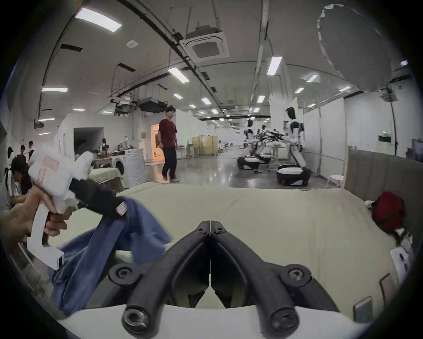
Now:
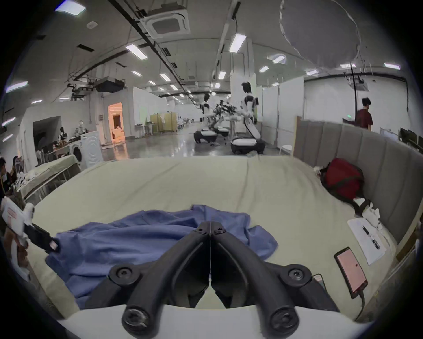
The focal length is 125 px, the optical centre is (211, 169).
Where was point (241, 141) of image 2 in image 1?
[288, 169]
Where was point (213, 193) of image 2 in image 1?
[288, 235]
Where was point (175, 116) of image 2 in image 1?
[215, 140]
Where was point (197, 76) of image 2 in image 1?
[236, 100]
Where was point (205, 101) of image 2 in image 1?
[249, 127]
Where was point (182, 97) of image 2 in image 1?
[222, 121]
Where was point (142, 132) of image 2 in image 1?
[184, 154]
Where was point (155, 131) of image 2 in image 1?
[196, 153]
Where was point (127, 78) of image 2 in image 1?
[169, 100]
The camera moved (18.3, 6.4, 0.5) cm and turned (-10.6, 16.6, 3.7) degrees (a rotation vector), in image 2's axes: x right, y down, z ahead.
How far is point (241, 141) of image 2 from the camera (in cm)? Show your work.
Same point in image 1: (288, 169)
Lens distortion: too large to triangulate
Depth by eye ~ 240.7 cm
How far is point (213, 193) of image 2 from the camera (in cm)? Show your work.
Same point in image 1: (288, 235)
Lens distortion: too large to triangulate
Depth by eye ~ 50.0 cm
